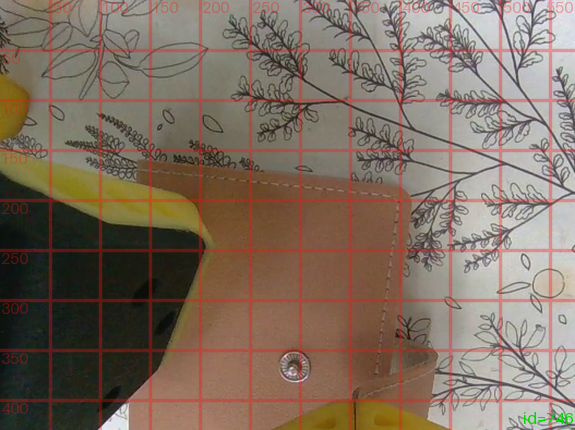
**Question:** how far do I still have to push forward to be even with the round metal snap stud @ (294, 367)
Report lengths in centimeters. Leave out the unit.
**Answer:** 2.7

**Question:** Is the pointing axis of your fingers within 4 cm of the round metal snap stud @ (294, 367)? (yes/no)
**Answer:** yes

